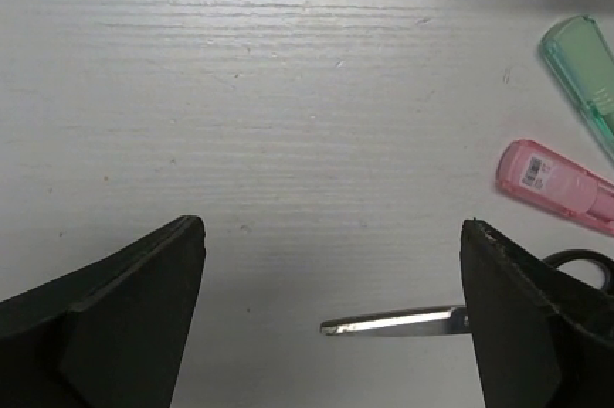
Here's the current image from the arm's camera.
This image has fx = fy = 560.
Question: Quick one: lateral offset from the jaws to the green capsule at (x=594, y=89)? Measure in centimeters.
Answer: right: 12.2

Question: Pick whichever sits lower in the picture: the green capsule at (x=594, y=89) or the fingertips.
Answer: the fingertips

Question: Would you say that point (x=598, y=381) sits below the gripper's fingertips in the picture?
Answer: yes

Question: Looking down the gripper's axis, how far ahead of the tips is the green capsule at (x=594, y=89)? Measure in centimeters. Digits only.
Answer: 11.7

